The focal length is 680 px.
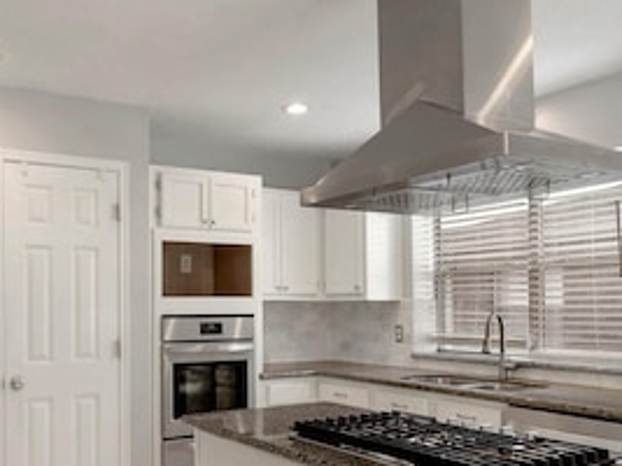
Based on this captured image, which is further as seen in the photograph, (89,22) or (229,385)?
(229,385)

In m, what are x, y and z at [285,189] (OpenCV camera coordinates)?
(-0.21, -0.30, 4.97)

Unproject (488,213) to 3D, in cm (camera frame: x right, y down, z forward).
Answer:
(104, -10, 434)

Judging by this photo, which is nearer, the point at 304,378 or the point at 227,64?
the point at 227,64

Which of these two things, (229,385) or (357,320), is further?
(357,320)

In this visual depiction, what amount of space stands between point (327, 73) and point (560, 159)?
1.75 m

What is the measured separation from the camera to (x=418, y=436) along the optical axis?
1916 mm

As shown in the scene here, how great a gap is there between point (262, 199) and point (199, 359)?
1.16 m

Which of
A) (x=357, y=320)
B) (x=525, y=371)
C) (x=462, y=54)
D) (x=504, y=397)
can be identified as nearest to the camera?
(x=462, y=54)

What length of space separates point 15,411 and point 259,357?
4.90ft

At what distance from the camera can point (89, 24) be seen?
2670 mm

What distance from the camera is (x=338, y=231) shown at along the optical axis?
15.7ft

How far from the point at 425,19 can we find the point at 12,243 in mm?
2337

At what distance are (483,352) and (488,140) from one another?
2.75 m

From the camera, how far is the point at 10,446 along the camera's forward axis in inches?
124

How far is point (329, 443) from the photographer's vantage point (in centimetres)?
193

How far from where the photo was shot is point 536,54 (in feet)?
10.8

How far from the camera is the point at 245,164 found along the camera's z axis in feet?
16.3

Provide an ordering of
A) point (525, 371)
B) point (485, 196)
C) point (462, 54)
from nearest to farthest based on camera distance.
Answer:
1. point (462, 54)
2. point (485, 196)
3. point (525, 371)

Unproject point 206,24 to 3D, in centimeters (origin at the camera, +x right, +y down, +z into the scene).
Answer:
(-44, -83, 276)

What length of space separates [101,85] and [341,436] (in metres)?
2.30

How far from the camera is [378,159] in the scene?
6.56 ft

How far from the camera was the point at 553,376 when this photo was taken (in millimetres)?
3755
